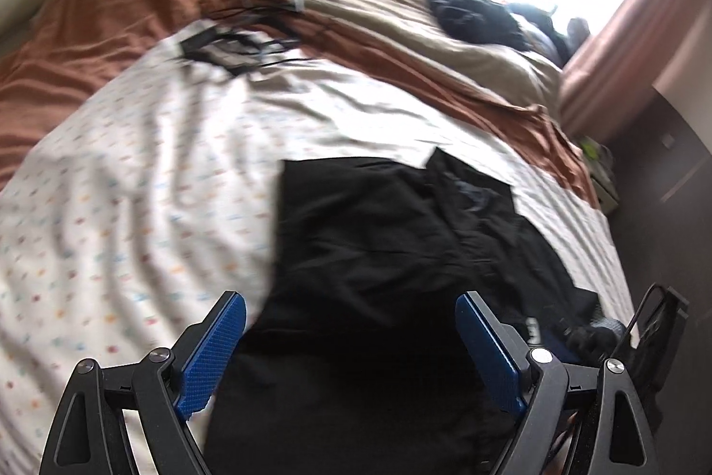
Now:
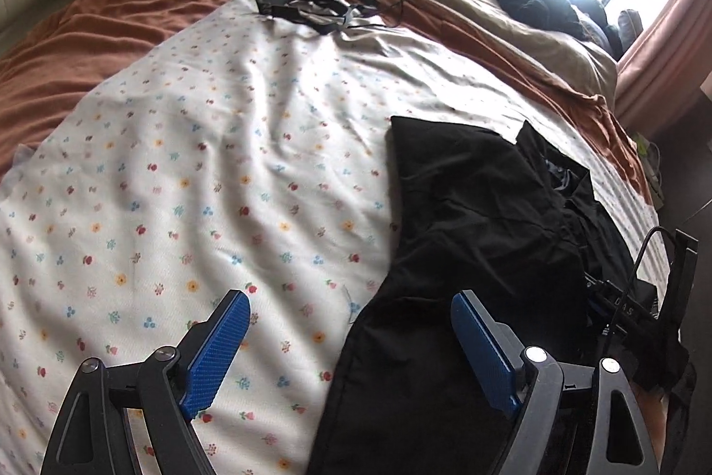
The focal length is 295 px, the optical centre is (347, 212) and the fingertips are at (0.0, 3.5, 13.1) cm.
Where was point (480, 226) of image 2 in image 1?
[349, 261]
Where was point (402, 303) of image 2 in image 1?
[269, 334]
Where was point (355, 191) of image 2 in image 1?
[239, 235]
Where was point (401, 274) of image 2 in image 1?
[271, 308]
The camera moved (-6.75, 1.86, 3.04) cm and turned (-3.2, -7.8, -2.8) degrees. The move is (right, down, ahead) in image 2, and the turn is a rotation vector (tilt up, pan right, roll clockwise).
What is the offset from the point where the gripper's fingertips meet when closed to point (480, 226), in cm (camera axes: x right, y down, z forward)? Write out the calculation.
Same point in image 1: (349, 261)
Lens distortion: too large to triangulate
Depth ≈ 22.6 cm
Right of the camera ≈ 11.0 cm
Down from the camera ≈ 1.2 cm
Offset = (right, down, depth) − fingertips = (11.0, 1.2, 22.6) − (0.0, 3.5, 13.1) = (11.0, -2.3, 9.5) cm
Between the fingers? no
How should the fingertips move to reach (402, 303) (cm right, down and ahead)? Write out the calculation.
Same point in image 1: (269, 334)
Lens distortion: too large to triangulate
Depth ≈ 17.5 cm
Right of the camera ≈ 3.4 cm
Down from the camera ≈ 5.7 cm
Offset = (right, down, depth) − fingertips = (3.4, 5.7, 17.5) − (0.0, 3.5, 13.1) = (3.4, 2.2, 4.4) cm
Between the fingers? no
